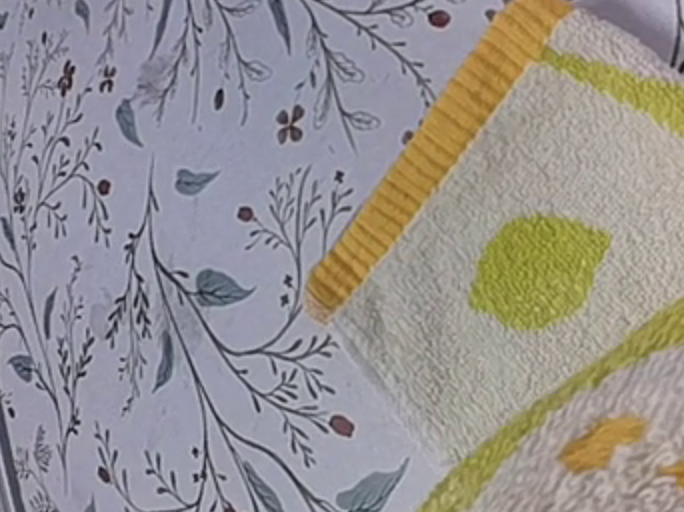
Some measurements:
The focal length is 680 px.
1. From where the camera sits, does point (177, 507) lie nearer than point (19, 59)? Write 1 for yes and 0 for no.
1
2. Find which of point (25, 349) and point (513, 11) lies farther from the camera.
Point (25, 349).
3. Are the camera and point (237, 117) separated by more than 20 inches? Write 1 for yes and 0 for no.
0
